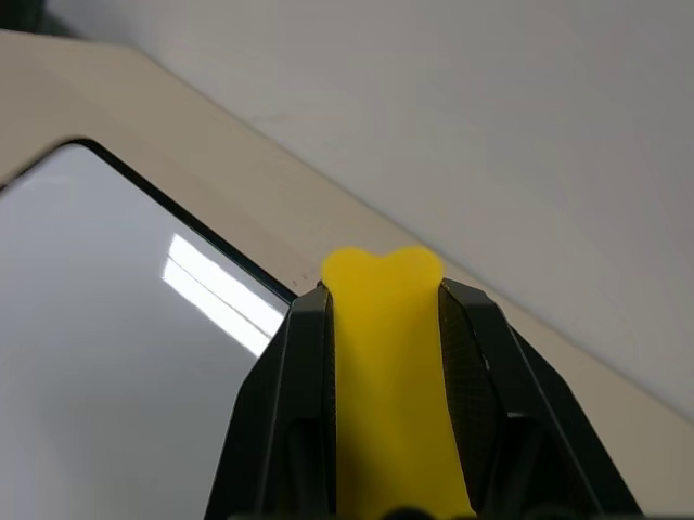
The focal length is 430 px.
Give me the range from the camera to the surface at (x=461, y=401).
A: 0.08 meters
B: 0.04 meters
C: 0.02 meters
A
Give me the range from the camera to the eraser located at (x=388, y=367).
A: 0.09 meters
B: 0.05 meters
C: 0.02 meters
A
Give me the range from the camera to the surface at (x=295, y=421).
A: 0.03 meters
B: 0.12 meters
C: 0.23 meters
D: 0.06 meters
D
